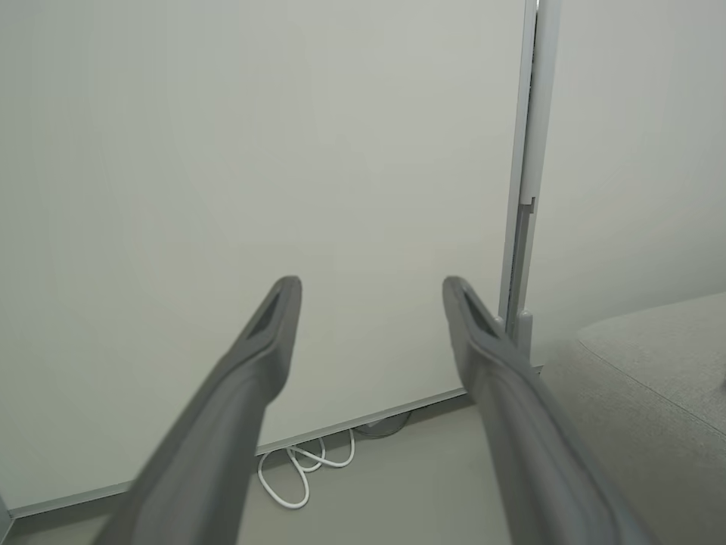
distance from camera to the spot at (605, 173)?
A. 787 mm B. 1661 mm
A.
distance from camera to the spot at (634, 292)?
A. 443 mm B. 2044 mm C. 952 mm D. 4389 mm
C.
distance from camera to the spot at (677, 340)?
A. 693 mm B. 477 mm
B.
